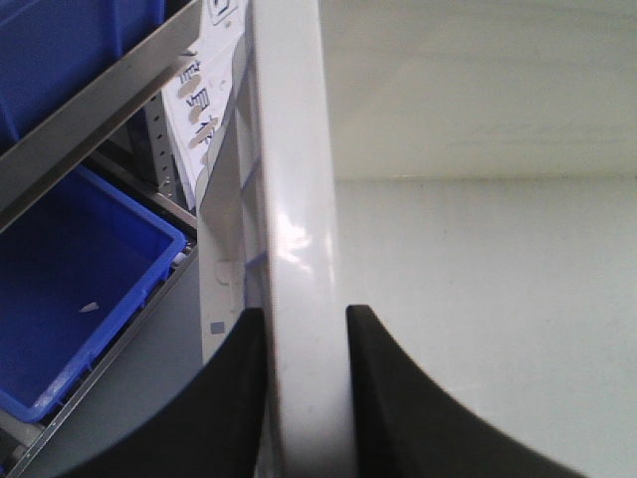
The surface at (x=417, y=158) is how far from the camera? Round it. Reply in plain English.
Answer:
In camera coordinates, the surface at (x=417, y=158) has a depth of 32 cm.
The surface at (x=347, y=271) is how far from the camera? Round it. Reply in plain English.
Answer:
In camera coordinates, the surface at (x=347, y=271) has a depth of 32 cm.
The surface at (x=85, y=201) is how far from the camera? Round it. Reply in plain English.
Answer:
In camera coordinates, the surface at (x=85, y=201) has a depth of 94 cm.
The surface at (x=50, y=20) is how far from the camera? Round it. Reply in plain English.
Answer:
In camera coordinates, the surface at (x=50, y=20) has a depth of 40 cm.
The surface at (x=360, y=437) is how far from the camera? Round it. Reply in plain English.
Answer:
In camera coordinates, the surface at (x=360, y=437) has a depth of 7 cm.
